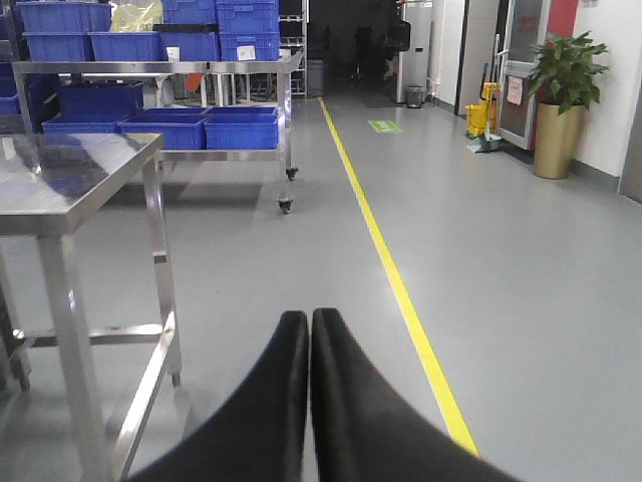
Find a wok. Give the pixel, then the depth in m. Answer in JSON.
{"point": null, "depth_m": null}
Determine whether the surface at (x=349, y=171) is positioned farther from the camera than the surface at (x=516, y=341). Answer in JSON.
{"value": true}
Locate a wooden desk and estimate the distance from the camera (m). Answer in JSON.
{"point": null, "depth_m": null}
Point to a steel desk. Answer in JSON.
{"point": [71, 192]}
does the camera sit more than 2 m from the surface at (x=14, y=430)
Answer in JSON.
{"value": false}
